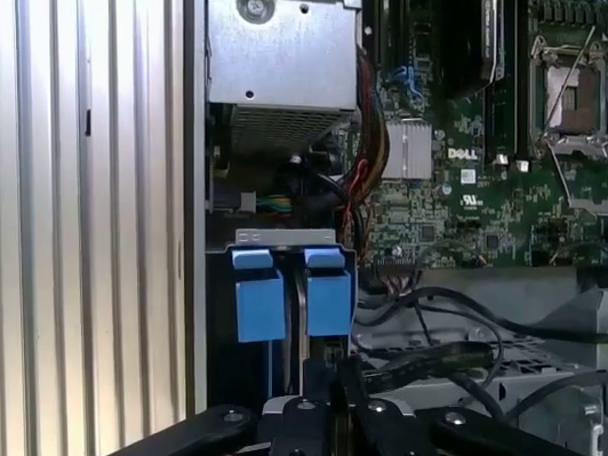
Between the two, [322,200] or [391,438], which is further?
[322,200]

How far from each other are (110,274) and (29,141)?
0.358ft

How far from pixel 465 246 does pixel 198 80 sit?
26.6 cm

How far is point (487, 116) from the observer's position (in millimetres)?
369

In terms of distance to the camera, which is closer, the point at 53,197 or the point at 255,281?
the point at 255,281

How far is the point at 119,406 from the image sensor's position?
0.323m

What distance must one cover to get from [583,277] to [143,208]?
38.2cm

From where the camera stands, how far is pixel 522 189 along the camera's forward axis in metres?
0.382

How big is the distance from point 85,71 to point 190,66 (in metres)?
0.195

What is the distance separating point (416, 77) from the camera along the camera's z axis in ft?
1.172

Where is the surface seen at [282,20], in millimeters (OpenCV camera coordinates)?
(-9, -85, 186)

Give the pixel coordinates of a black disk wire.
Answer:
(431,360)

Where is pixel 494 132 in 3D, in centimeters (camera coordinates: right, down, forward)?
(15.1, -7.6, 36.3)

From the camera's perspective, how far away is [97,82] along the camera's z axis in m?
0.325

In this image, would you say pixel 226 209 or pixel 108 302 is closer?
pixel 226 209

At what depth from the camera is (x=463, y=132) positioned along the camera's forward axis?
36.8cm

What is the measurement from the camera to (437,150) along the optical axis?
362mm

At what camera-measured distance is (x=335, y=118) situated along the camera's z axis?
20.3 centimetres
